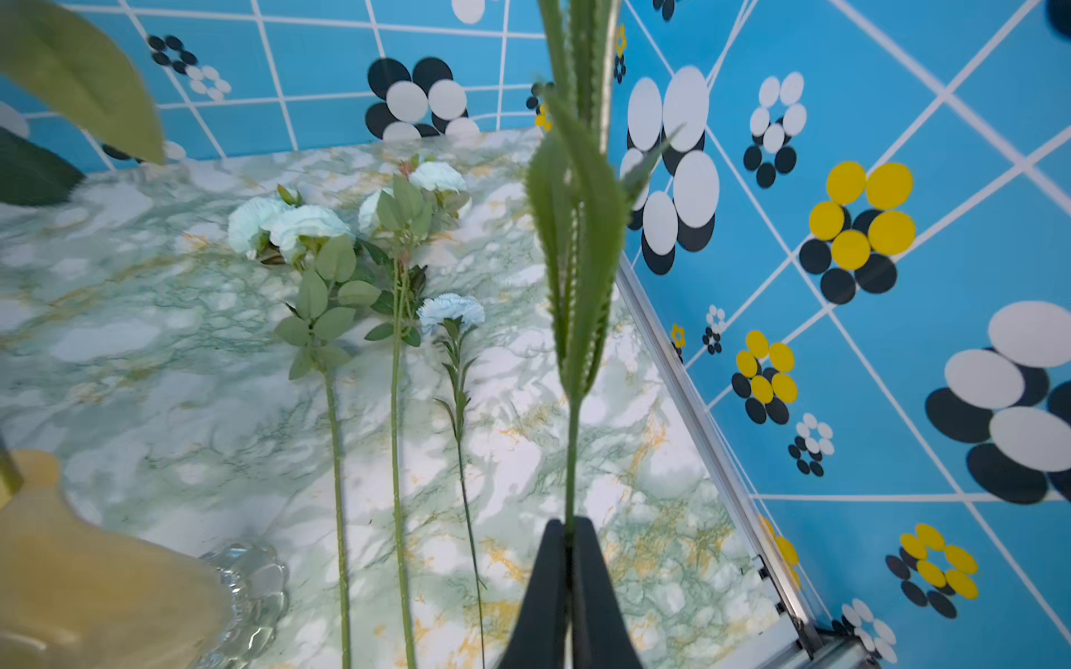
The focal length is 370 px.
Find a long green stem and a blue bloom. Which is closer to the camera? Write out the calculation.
Long green stem: at (399, 270), depth ≈ 45.1 cm
Blue bloom: at (440, 308), depth ≈ 40.1 cm
Depths: 40.1 < 45.1
Closer to the camera: blue bloom
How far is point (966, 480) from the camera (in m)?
0.262
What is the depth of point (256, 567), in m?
0.314
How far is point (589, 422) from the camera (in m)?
0.424
